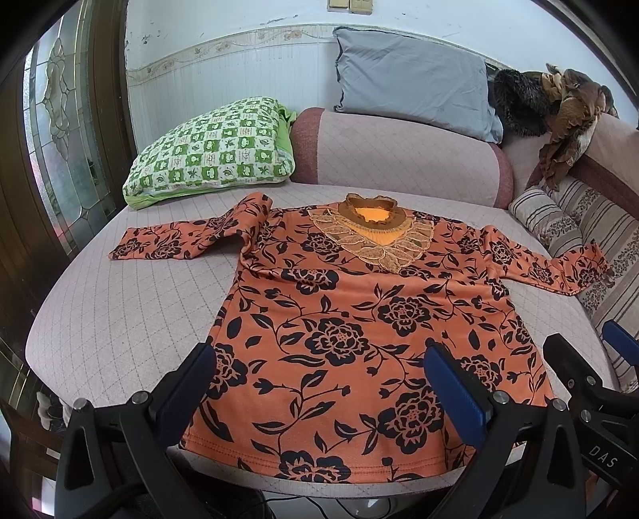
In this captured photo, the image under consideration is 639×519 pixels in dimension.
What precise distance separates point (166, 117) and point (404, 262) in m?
1.227

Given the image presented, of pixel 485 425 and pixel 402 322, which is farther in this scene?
pixel 402 322

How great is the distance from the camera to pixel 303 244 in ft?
1.485

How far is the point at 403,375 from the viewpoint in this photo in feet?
0.860

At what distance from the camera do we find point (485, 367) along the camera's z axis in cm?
25.8

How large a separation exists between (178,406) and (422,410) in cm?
25.0

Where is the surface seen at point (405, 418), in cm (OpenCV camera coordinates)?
(9.4, 15.5, 22.1)

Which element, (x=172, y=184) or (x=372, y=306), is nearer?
(x=372, y=306)

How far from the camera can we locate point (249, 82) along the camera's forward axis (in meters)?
0.751

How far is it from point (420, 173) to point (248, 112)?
56.0 centimetres

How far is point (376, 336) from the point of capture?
12.07 inches

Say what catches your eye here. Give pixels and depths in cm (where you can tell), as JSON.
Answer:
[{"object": "grey pillow", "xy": [411, 92], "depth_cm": 62.3}, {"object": "glass door", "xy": [59, 132]}, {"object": "lace collar", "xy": [376, 235]}, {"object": "pink quilted sofa seat", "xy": [119, 318], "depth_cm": 30.4}, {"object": "green checked pillow", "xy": [212, 150], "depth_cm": 55.3}, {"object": "pink bolster", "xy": [399, 150], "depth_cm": 65.4}]

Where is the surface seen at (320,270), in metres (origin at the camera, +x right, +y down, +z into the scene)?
(0.004, -0.006, 0.371)

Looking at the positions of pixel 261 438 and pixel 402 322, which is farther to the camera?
pixel 402 322

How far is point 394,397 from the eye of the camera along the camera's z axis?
0.241 meters

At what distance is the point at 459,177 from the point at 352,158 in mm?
354

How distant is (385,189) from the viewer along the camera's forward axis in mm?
711

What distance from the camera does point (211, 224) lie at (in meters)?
0.482
